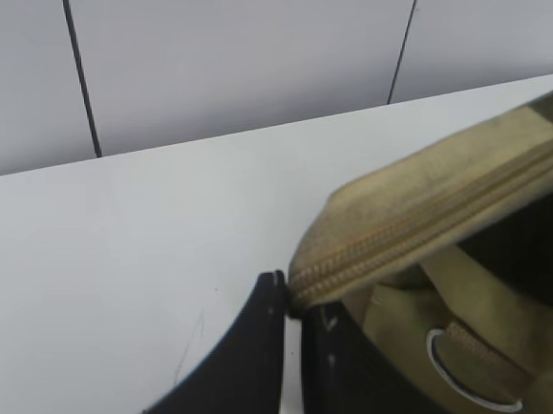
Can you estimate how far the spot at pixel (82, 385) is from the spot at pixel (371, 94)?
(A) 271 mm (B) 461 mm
B
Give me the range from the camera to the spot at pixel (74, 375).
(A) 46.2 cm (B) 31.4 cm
B
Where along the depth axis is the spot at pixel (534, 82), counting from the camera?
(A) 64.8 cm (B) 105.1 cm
A
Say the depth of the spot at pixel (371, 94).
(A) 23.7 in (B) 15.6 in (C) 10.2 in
A
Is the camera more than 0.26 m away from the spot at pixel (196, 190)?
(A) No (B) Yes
B
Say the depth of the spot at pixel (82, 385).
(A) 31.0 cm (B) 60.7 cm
A
